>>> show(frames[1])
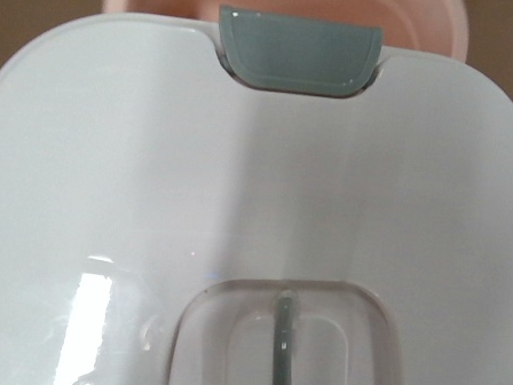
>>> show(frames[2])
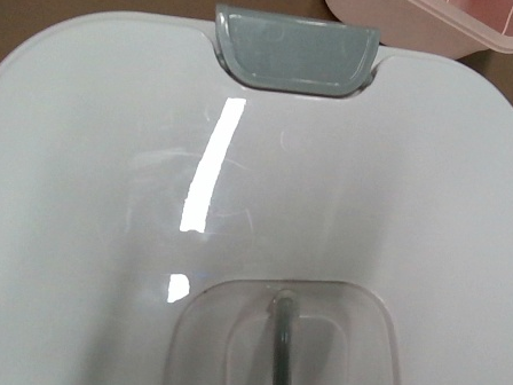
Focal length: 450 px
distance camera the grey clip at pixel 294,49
15.9 centimeters
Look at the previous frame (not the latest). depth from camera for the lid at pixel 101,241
16.5 centimeters
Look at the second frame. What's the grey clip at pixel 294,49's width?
2.5 centimeters
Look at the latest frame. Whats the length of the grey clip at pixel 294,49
5.8 centimeters
